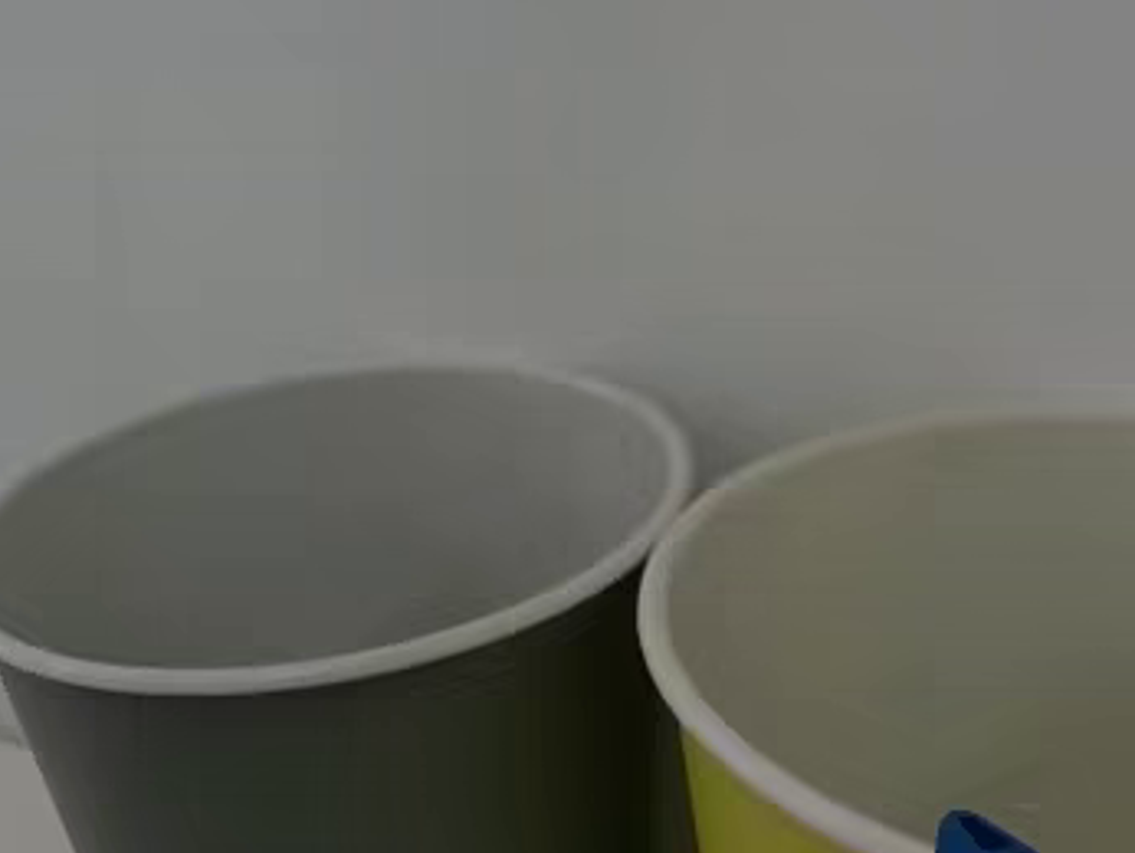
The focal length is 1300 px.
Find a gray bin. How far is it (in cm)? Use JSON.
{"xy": [355, 762], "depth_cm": 28.6}
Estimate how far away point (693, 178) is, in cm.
38.5
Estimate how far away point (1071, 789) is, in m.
0.338
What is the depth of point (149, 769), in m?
0.292
